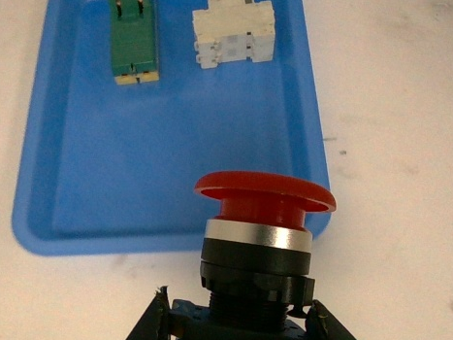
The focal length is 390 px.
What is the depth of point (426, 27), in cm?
38.8
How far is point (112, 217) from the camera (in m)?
0.343
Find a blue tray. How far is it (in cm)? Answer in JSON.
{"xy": [115, 155], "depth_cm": 36.5}
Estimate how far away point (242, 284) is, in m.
0.087
